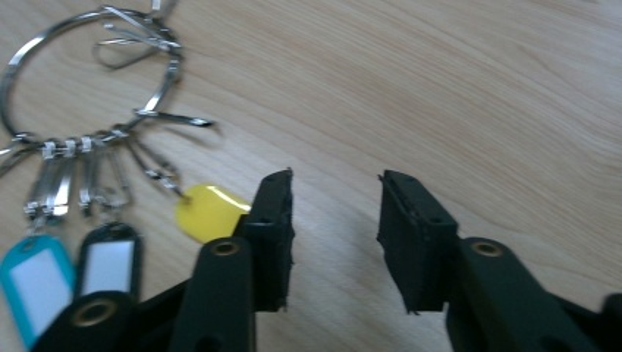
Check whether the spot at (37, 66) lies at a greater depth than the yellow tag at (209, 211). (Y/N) Y
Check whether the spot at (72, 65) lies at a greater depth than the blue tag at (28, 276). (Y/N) Y
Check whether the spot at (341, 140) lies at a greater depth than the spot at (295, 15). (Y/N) N
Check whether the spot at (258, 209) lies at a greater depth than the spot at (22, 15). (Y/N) N
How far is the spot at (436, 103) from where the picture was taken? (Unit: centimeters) 15.1cm
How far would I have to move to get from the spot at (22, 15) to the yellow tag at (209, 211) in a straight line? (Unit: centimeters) 16.1cm
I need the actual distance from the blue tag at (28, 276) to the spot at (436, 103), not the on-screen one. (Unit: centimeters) 17.9cm
